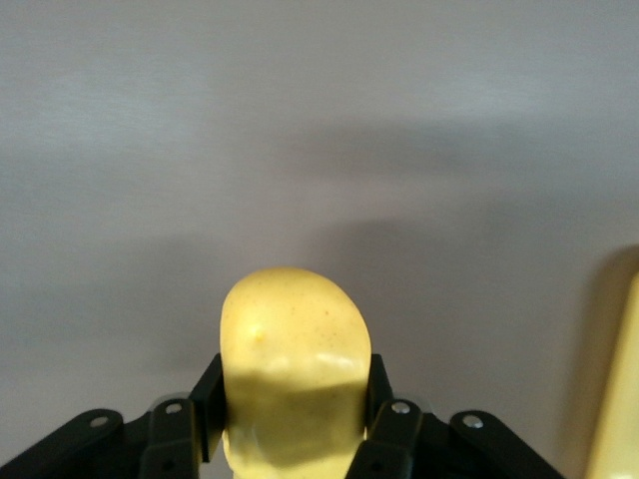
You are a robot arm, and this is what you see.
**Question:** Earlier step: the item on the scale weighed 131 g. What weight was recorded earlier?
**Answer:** The recorded weight was 131 g.

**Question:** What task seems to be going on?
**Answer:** The gripper seems to be picking up or handling a rounded yellow object.

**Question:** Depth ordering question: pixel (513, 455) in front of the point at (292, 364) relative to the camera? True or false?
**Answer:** True.

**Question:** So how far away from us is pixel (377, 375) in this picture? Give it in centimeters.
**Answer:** Approximately 13.8 centimeters.

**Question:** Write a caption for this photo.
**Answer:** A black gripper holds a smooth, rounded yellow object above a plain grey surface.

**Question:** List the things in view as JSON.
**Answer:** ["rounded yellow object", "black gripper fingers", "yellow object at the right edge", "grey surface"]

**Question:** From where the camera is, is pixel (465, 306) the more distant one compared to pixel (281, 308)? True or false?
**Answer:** True.

